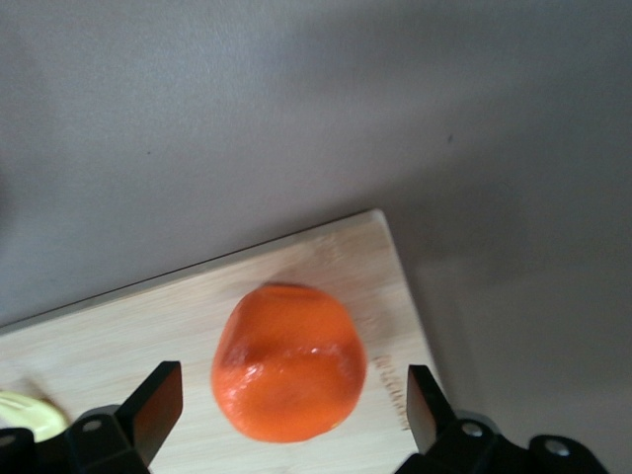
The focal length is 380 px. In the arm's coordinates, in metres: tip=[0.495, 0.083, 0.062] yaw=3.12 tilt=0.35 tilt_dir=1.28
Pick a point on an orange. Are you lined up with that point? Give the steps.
Orange: at (289, 362)
Spot straight below the gripper: (295, 386)
Gap right in the image ≈ -0.002 m
Gap up in the image ≈ 0.011 m
Image right, in the arm's axes = (cos(yaw), sin(yaw)) = (cos(3.12), sin(3.12)) = (-1.000, 0.022)
Image up, in the arm's axes = (-sin(yaw), cos(yaw)) = (-0.022, -1.000)
Move = gap right * image right + gap up * image up = -0.002 * (-1.000, 0.022) + 0.011 * (-0.022, -1.000) = (0.002, -0.011) m
Goal = tip + move = (0.495, 0.083) + (0.002, -0.011) = (0.497, 0.072) m
Distance to move = sqrt(0.002^2 + (-0.011)^2) = 0.011 m
Lined up (within 0.02 m)? 0.011 < 0.02, so yes
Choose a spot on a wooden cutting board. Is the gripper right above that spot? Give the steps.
Wooden cutting board: at (148, 331)
Spot straight below the gripper: (295, 386)
Gap right in the image ≈ -0.099 m
Gap up in the image ≈ -0.018 m (measured in the arm's xy plane; from this camera angle, the point appears above the landing spot)
Image right, in the arm's axes = (cos(yaw), sin(yaw)) = (cos(3.12), sin(3.12)) = (-1.000, 0.022)
Image up, in the arm's axes = (-sin(yaw), cos(yaw)) = (-0.022, -1.000)
Move = gap right * image right + gap up * image up = -0.099 * (-1.000, 0.022) + (-0.018) * (-0.022, -1.000) = (0.099, 0.016) m
Goal = tip + move = (0.495, 0.083) + (0.099, 0.016) = (0.594, 0.099) m
Distance to move = sqrt(0.099^2 + 0.016^2) = 0.100 m
Lined up (within 0.02 m)? 0.100 >= 0.02, so no
